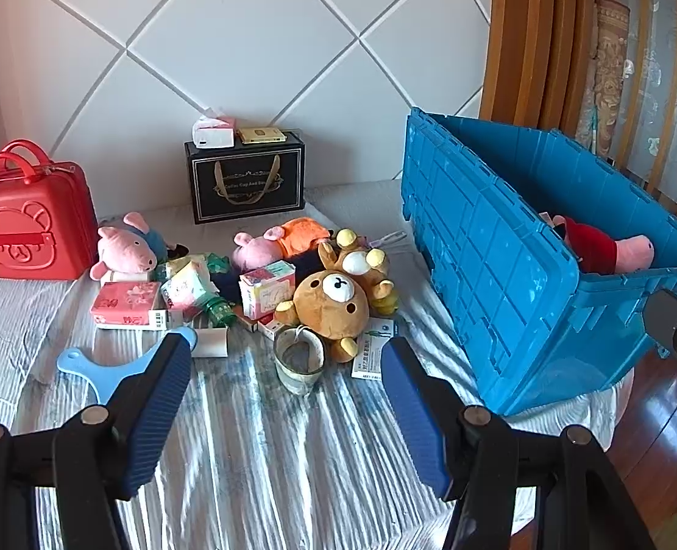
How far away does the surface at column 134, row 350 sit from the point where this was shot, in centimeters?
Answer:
53.0
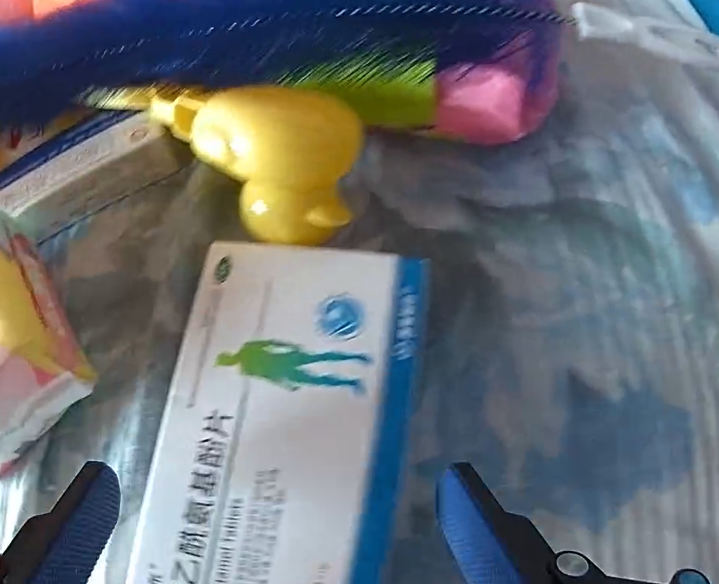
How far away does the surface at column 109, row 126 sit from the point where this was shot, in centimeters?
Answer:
20.5
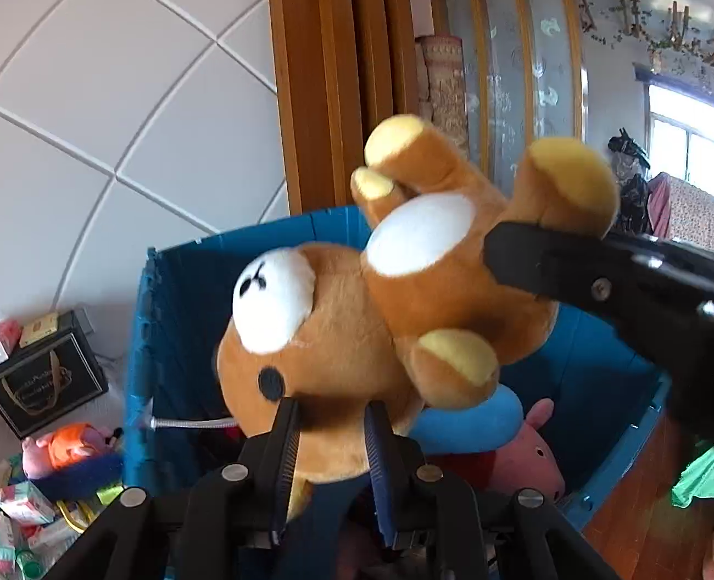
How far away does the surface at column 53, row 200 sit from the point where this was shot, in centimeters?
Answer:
47.7
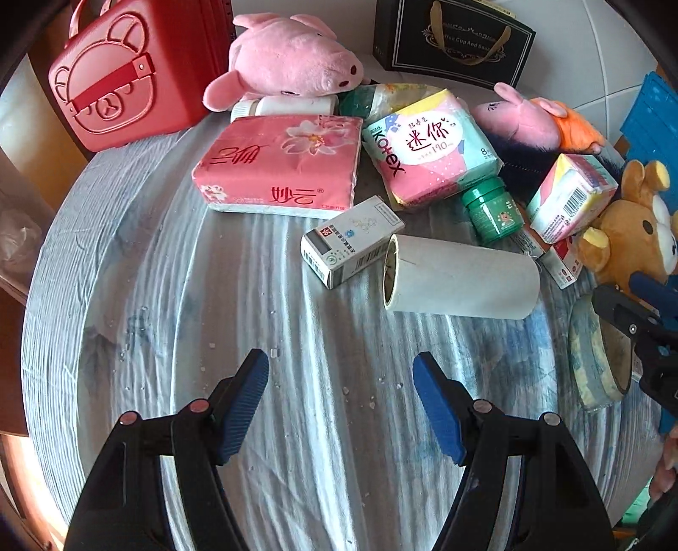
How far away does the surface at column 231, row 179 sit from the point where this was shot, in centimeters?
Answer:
15.1
